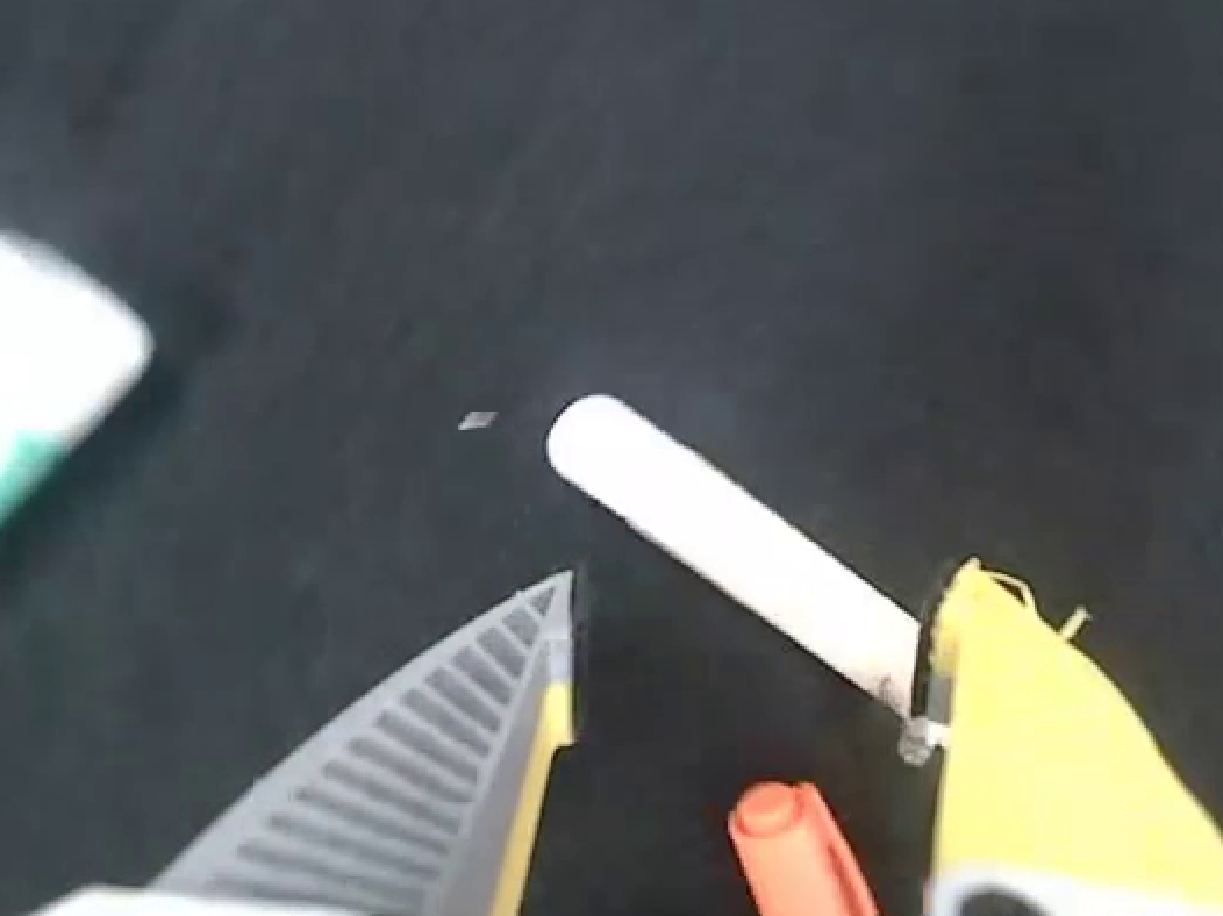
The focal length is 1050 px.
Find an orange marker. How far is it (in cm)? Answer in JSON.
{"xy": [810, 891], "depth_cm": 15.6}
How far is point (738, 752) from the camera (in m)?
0.161
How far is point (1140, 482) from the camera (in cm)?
16.4
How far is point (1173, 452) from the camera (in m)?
0.164
